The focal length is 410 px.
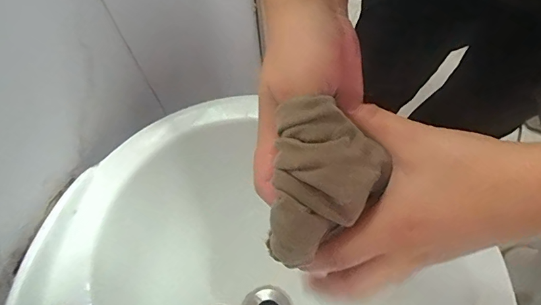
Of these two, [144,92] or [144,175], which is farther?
[144,92]

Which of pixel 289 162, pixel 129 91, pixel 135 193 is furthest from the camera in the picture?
pixel 129 91

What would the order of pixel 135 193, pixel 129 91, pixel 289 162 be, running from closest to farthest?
1. pixel 289 162
2. pixel 135 193
3. pixel 129 91

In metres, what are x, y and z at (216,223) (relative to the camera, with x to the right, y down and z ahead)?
(-0.069, 0.091, 0.521)

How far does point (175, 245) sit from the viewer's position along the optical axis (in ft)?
1.626

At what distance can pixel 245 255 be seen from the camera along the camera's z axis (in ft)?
1.742

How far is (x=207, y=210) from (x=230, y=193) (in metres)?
0.037

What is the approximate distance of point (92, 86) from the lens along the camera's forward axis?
0.461 metres

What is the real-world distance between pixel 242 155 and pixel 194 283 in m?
0.169

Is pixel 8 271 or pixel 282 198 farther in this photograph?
pixel 8 271

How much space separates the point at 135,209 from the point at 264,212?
0.168 m

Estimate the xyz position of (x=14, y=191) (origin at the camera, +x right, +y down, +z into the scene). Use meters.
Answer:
(-0.247, 0.037, 0.395)

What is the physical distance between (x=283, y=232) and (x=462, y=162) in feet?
0.366

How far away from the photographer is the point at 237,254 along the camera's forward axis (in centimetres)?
52.9

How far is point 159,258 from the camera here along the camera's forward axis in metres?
0.485

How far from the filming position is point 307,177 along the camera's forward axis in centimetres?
23.6

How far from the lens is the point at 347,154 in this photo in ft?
0.790

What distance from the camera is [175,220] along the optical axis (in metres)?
0.495

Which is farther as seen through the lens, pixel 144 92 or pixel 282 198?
pixel 144 92

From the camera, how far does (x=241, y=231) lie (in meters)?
0.534

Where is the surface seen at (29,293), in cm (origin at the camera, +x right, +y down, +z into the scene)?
(-23.3, 13.6, 39.5)

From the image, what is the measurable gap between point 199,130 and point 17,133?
18.7 cm

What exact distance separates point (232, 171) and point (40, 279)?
0.782 feet
